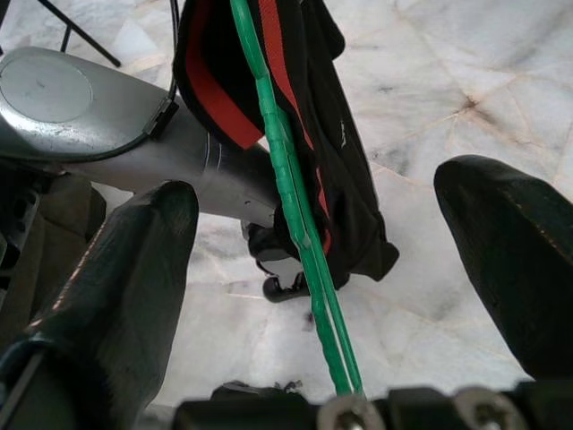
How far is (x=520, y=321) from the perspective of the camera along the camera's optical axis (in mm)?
72

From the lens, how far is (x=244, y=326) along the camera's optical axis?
0.781 m

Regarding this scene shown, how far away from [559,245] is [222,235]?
85.6 cm

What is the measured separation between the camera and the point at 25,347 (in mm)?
67

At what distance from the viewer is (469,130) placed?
2.825 ft

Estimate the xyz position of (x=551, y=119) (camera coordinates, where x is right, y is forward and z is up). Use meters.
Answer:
(0.605, 0.827, 0.210)

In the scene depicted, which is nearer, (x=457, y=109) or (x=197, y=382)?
(x=197, y=382)

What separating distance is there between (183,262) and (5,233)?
217 mm

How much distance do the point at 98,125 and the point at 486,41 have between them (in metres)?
1.024

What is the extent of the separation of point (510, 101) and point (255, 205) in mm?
807

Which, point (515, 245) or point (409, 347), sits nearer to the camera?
point (515, 245)

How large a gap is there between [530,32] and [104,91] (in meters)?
1.067

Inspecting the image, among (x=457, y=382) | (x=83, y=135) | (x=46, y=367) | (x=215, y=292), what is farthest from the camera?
(x=215, y=292)

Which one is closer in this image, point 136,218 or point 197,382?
point 136,218

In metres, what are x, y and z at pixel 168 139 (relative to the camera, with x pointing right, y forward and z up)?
(-0.089, 0.271, 0.054)

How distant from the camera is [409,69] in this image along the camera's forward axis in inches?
37.86

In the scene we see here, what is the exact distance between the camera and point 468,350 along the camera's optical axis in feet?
2.223

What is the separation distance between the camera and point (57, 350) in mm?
68

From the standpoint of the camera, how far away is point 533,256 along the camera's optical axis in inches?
2.56

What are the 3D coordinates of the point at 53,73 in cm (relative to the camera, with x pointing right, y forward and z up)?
(-15.3, 23.6, 9.1)

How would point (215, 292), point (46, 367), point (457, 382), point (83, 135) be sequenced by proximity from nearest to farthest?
point (46, 367) → point (83, 135) → point (457, 382) → point (215, 292)

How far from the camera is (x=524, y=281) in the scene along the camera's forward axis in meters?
0.069

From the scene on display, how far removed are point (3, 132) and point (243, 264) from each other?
648mm
